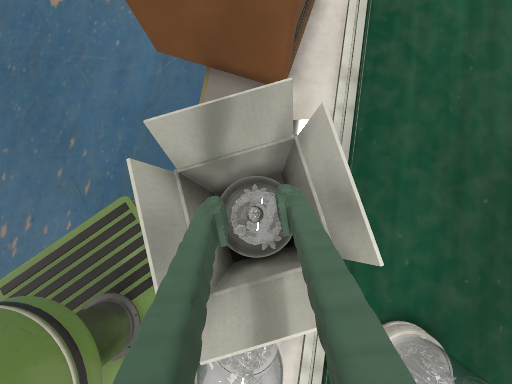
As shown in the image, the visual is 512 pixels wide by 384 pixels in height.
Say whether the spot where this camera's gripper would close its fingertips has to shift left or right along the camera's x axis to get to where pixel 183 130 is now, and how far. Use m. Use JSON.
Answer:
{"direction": "left", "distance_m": 0.073}

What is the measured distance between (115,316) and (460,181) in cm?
94.6

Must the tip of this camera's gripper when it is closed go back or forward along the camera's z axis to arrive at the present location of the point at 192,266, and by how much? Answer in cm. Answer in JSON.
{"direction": "back", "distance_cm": 10.9}

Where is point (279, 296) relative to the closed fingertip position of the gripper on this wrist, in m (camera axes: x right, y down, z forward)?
(0.029, 0.090, 0.008)

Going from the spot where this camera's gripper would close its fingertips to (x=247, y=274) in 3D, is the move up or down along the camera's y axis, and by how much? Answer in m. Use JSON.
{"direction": "down", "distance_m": 0.099}

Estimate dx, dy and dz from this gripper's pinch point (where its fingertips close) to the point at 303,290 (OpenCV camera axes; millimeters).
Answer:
(53, 83, 7)

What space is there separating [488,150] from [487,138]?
1.11 inches

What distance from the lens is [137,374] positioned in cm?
6.9

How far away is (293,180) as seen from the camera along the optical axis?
0.394m

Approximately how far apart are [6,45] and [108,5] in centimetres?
68.9

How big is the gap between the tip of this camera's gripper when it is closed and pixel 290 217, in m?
0.057

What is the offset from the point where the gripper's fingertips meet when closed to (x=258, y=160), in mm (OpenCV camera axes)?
(8, -68, 120)

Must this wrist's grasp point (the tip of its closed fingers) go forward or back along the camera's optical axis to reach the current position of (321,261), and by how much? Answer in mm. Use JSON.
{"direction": "back", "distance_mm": 125}

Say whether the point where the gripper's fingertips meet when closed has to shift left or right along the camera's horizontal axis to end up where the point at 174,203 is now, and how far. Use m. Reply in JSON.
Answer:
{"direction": "left", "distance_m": 0.089}

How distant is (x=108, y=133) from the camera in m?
1.358

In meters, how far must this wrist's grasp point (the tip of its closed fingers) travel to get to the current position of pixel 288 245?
0.297

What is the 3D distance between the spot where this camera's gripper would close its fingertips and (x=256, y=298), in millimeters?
96

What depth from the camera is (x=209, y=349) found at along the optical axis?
0.672 feet

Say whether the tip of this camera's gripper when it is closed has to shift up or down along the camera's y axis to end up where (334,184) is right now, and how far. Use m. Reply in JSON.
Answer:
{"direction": "up", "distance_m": 0.027}

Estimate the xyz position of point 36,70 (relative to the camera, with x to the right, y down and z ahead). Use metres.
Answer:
(-1.359, -0.752, 1.429)
